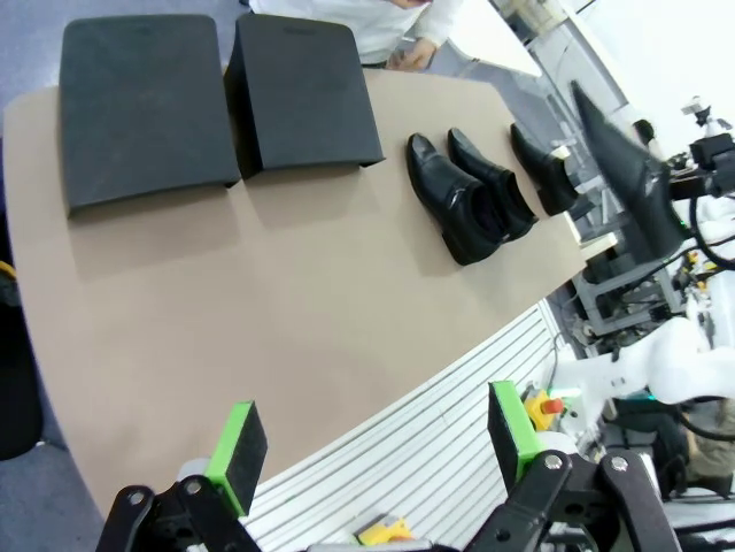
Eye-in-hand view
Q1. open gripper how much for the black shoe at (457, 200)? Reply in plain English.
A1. Approximately 0.105 metres.

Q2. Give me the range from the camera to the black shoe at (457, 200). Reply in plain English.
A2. That's 0.697 metres.

